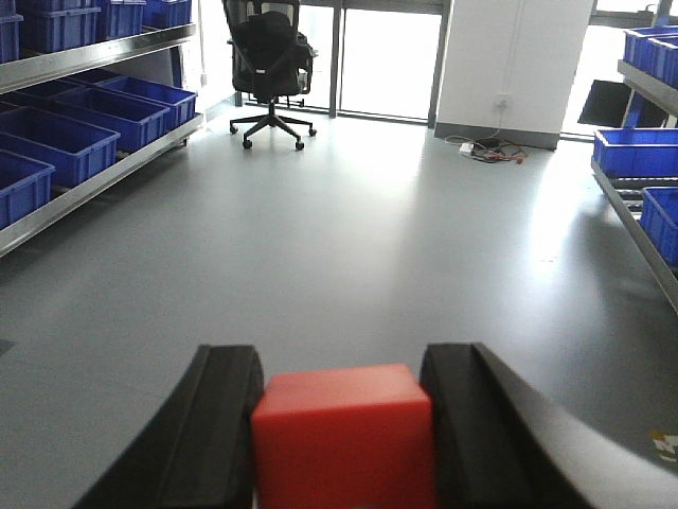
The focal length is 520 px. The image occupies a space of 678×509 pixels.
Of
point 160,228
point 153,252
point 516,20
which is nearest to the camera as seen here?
point 153,252

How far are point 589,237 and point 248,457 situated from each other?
280.5cm

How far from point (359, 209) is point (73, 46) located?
1465 mm

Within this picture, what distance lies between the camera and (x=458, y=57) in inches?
151.51

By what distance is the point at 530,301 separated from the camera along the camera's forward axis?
2043 millimetres

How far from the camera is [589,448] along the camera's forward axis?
0.244 ft

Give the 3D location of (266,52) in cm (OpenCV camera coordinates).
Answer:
(-46.2, -117.4, 336.6)

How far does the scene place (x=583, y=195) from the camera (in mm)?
3099

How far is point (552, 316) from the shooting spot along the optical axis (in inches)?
77.27

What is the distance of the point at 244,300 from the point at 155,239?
2.103ft

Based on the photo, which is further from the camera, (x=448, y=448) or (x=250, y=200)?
(x=250, y=200)

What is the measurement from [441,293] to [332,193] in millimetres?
1066

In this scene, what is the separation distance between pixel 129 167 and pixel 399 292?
1.487 metres

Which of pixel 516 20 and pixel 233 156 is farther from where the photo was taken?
pixel 516 20

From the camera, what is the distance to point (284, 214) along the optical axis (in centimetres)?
262.7

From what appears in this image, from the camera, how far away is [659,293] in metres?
2.151

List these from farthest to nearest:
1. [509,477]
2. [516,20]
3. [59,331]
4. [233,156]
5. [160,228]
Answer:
[516,20]
[233,156]
[160,228]
[59,331]
[509,477]

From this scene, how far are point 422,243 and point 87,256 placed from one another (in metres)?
1.443

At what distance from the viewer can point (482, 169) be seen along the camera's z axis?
11.242 ft

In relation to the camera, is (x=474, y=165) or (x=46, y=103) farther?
(x=474, y=165)

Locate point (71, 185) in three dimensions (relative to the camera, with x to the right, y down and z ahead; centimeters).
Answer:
(-110.8, -21.1, 219.1)

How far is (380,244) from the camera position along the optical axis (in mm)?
2409

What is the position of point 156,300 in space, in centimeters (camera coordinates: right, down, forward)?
(-66.1, 23.4, 190.7)
